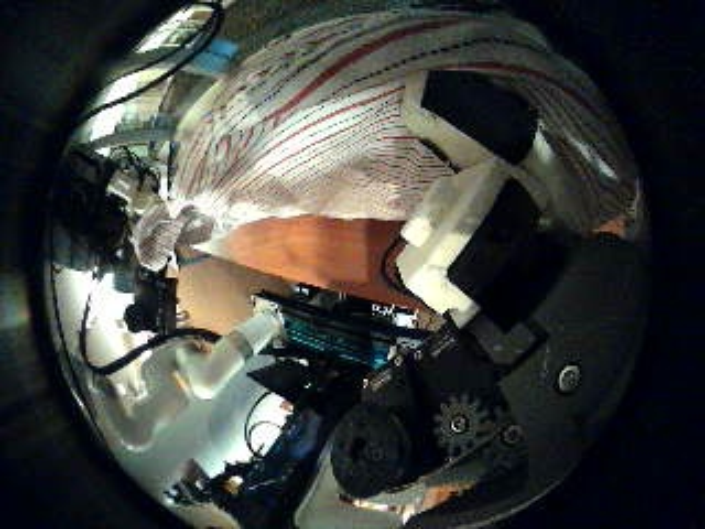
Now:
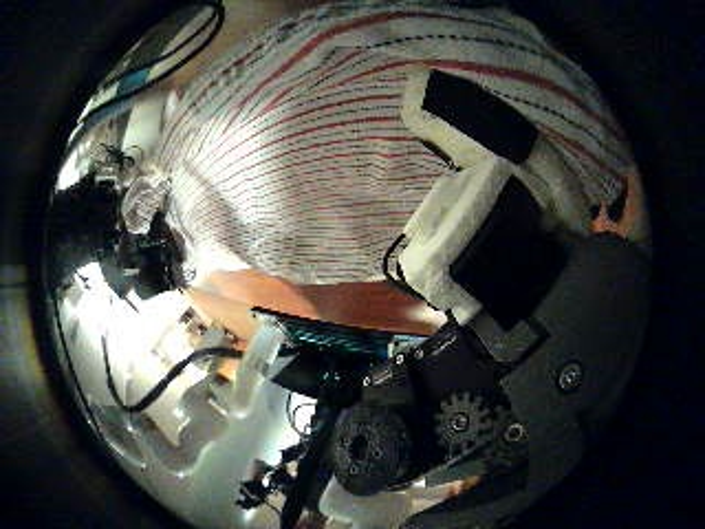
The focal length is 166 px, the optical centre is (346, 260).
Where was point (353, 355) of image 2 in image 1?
[347, 367]
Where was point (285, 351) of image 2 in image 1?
[270, 349]
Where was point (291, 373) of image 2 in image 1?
[271, 372]
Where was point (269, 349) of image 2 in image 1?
[260, 334]
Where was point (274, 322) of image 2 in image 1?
[273, 311]
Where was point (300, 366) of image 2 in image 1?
[281, 371]
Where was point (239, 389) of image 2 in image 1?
[213, 363]
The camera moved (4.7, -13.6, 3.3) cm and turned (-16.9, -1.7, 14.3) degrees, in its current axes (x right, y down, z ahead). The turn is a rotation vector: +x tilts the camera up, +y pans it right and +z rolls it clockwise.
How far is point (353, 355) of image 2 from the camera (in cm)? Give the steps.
Match in image 1: (347, 367)
Lens distortion: too large to triangulate
Depth ≈ 49.5 cm
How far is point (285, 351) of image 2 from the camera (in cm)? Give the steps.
Match in image 1: (270, 349)
Lens distortion: too large to triangulate
Depth ≈ 54.6 cm
